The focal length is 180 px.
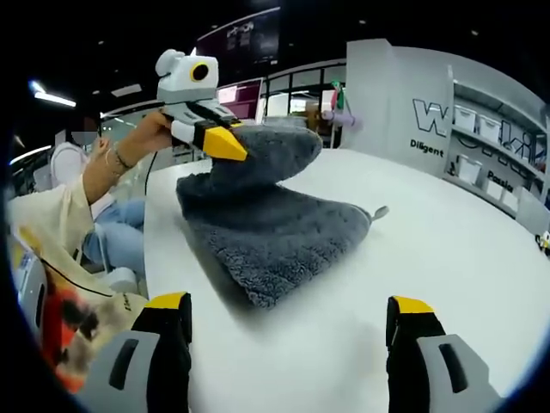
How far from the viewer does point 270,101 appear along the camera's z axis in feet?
14.911

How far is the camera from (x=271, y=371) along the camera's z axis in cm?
8.7

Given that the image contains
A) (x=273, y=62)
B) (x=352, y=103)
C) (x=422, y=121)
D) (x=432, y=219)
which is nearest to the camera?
(x=432, y=219)

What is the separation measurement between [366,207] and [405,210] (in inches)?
3.83

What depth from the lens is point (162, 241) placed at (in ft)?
0.647

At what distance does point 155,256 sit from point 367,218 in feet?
0.846

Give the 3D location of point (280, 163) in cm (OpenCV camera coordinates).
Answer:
(-0.6, -5.4, 18.9)

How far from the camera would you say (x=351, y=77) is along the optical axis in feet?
6.970

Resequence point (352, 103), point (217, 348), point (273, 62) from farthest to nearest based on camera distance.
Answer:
point (352, 103)
point (273, 62)
point (217, 348)

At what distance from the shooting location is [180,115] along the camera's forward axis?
15.3 cm

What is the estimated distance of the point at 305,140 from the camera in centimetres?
18.0

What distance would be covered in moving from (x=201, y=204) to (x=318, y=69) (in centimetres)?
448.6

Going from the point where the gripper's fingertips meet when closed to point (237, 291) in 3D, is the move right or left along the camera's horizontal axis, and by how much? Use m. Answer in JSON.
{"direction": "left", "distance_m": 0.054}

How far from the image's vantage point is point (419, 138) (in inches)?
73.28

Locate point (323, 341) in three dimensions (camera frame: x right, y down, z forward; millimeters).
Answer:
(27, 93, 109)

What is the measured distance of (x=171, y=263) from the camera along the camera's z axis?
0.543 ft

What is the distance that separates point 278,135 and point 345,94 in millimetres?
2957

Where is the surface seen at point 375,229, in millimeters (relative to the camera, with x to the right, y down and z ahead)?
(135, 21, 251)

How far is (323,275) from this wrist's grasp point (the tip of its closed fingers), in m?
0.050

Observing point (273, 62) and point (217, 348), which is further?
point (273, 62)

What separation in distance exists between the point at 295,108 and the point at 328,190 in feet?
14.754

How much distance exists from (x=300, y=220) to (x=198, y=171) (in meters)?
0.432

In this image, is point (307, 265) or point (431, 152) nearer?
point (307, 265)

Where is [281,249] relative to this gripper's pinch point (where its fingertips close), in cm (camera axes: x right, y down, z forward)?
(-1.5, -2.9, 1.3)

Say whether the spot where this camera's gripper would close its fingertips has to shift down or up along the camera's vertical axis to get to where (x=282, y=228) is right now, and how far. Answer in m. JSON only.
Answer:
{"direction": "up", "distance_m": 0.043}

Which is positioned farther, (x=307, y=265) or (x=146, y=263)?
(x=146, y=263)

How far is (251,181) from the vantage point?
0.202 metres
